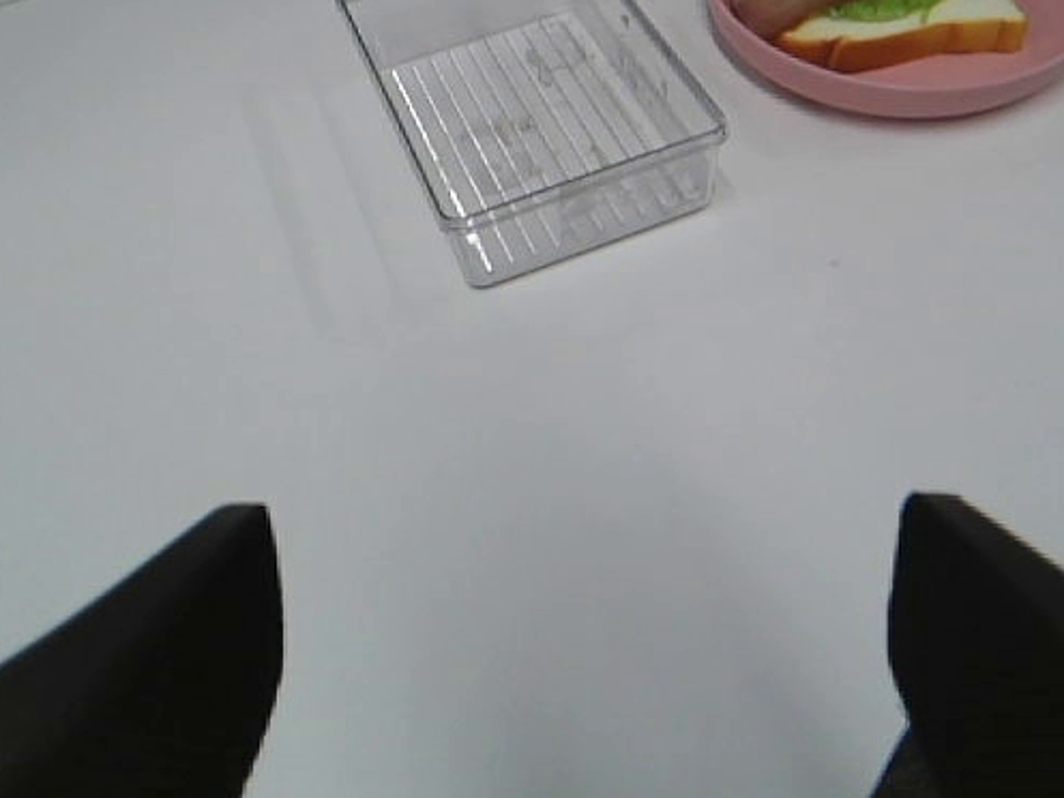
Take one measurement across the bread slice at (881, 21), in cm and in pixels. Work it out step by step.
Real span ~ 12.0 cm
Endpoints: (779, 35), (1017, 4)
Apparent span = sqrt((1017 - 779)**2 + (35 - 4)**2) = 240 px
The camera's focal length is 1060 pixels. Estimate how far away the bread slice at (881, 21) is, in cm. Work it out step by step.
Depth = focal length * real span / apparent span = 1060 * 12.0 / 240 = 53.0 cm
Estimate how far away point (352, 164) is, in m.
0.533
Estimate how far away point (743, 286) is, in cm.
46.5
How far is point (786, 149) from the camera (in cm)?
51.9
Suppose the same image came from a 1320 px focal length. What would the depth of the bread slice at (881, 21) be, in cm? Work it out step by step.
Depth = focal length * real span / apparent span = 1320 * 12.0 / 240 = 66.0 cm
